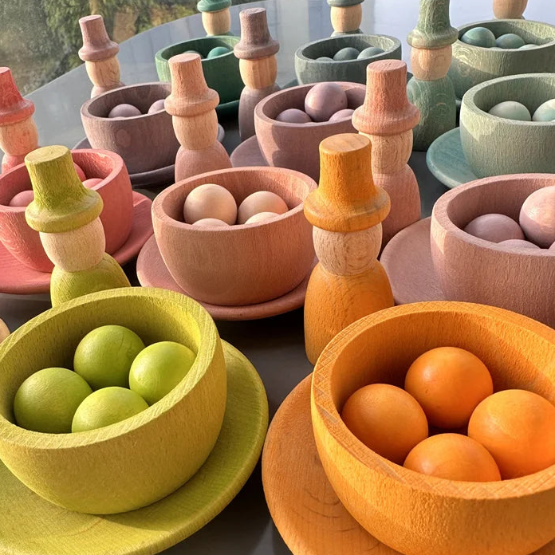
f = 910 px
### Give an estimate of the distance between the teal wooden bowl at column 505, row 59 and the pale pink wooden ball at column 553, row 214. I need it in centimetres. No need to be exact.
~19cm

### Find which of the wooden peg doll at column 344, row 242 and the teal wooden bowl at column 505, row 59 lies farther from the camera.
the teal wooden bowl

### How far back from the lens is the pale pink wooden ball at column 553, row 214? I need it in centimetres. No need to be exact.
~36cm

### Which is at a greater distance from the camera, point column 505, row 361 or the orange wooden bowl at column 237, row 245?
the orange wooden bowl at column 237, row 245

